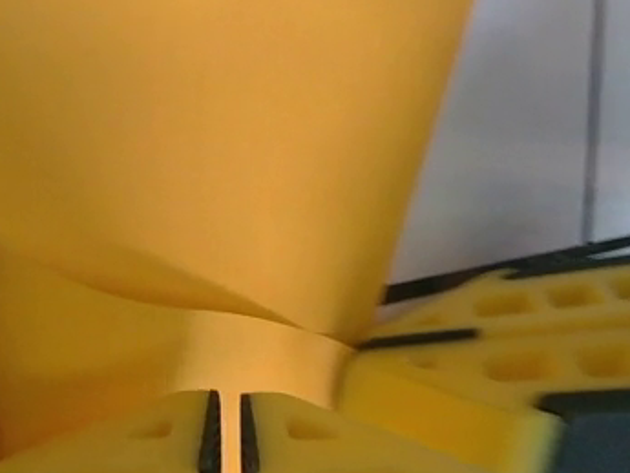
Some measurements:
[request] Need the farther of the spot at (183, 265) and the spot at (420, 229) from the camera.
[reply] The spot at (420, 229).
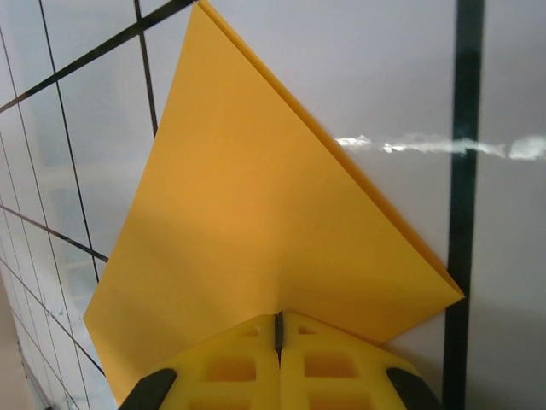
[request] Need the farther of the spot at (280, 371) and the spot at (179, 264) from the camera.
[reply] The spot at (179, 264).
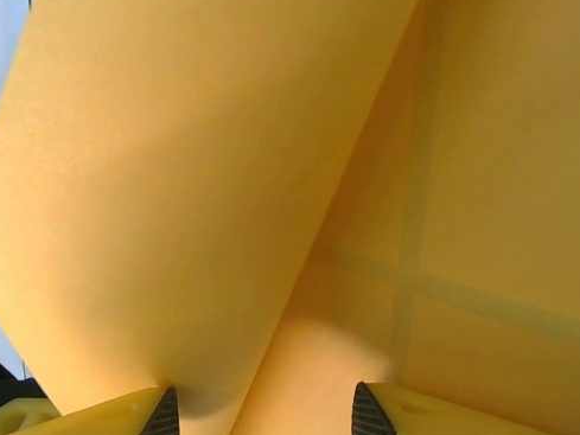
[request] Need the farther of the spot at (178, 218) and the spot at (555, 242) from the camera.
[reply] The spot at (178, 218).
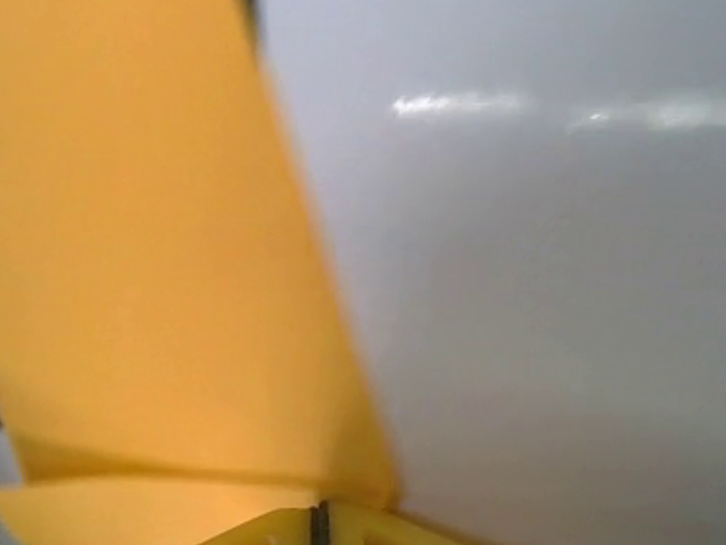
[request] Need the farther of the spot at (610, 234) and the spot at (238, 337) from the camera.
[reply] The spot at (238, 337).
